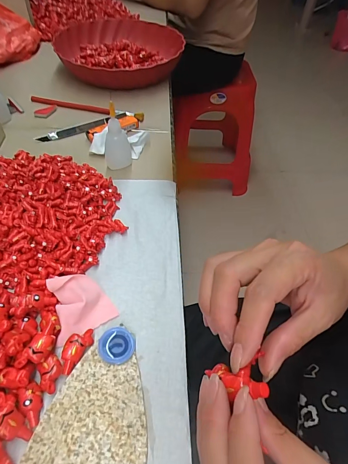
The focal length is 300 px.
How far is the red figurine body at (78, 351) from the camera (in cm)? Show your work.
Edge pixels: (93, 330), (62, 370)
True size ~ 4.2 cm
Size in the image = sqrt((93 - 62)**2 + (370 - 330)**2) = 51 px
Distance = focal length * true size / size in the image = 300 * 4.2 / 51 = 24.7 cm
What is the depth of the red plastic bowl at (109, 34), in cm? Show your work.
Edge pixels: (53, 46), (184, 46)
True size ~ 25.2 cm
Size in the image = 184 - 53 = 131 px
Distance = focal length * true size / size in the image = 300 * 25.2 / 131 = 57.7 cm
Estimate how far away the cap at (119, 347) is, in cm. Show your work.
Edge pixels: (120, 325), (120, 364)
True size ~ 3.4 cm
Size in the image = 364 - 325 = 39 px
Distance = focal length * true size / size in the image = 300 * 3.4 / 39 = 26.2 cm
